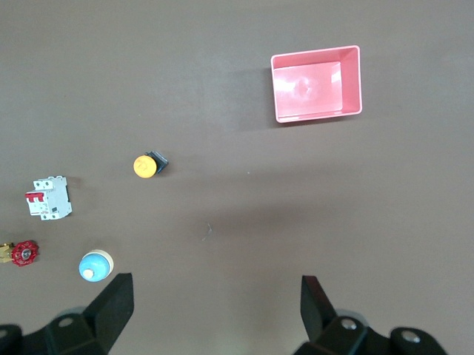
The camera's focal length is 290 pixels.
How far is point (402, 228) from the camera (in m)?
0.586
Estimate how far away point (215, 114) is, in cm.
54.8
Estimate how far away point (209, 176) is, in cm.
57.0
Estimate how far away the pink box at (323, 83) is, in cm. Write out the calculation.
Real size ≈ 14.9 cm
Opposite edges: (273, 89), (359, 79)
Size in the image = sqrt((359 - 273)^2 + (89 - 79)^2) = 87 px
Distance from the camera = focal length * real size / size in the image = 290 * 14.9 / 87 = 49.7 cm
